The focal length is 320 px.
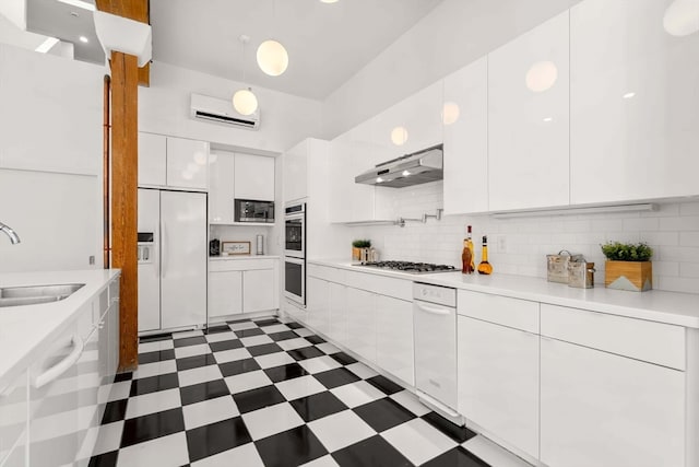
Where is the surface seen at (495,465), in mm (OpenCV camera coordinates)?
(730, 1160, 1621)

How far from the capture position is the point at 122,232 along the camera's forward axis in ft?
9.10

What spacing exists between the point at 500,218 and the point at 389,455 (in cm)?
172

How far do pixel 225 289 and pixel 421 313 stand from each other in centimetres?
291

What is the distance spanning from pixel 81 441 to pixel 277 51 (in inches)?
90.4

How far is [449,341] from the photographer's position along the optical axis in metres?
2.00

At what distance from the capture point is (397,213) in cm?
342

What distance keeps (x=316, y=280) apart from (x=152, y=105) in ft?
9.45

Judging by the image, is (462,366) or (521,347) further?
(462,366)

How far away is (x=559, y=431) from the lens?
56.5 inches

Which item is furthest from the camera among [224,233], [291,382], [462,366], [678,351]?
[224,233]

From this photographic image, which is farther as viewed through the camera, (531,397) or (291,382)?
(291,382)

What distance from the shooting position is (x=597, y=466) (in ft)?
4.31

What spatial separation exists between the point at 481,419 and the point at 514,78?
1971mm

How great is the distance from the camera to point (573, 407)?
1.39m

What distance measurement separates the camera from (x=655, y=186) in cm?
137

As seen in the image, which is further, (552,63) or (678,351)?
(552,63)

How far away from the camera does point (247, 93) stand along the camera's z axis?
2854 millimetres

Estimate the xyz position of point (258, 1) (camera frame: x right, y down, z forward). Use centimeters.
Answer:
(-83, -211, 295)

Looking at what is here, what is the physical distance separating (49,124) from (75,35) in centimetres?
93

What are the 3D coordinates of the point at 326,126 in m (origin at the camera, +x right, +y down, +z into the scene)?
(-0.36, -1.65, 4.98)

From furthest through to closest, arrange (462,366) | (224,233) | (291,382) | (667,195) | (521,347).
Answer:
(224,233), (291,382), (462,366), (521,347), (667,195)

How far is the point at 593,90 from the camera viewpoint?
5.13 ft
